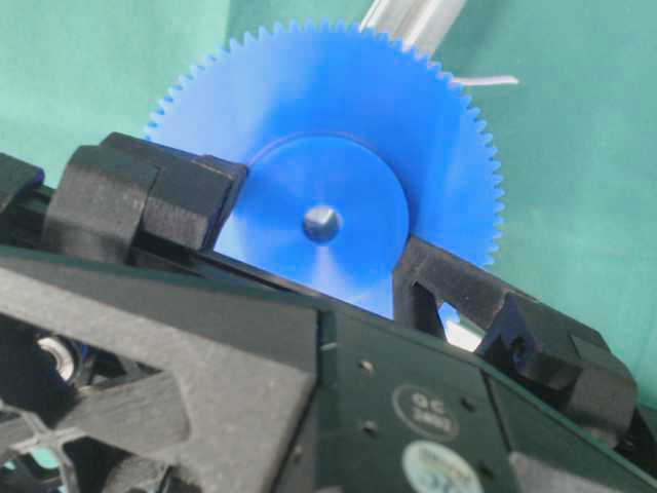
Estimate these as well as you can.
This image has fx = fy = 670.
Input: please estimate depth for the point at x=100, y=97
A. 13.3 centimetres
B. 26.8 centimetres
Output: B. 26.8 centimetres
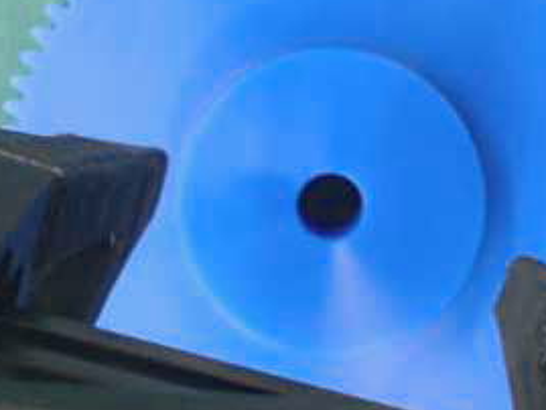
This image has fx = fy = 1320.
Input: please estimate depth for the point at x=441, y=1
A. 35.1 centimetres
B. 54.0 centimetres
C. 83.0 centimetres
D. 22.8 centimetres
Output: D. 22.8 centimetres
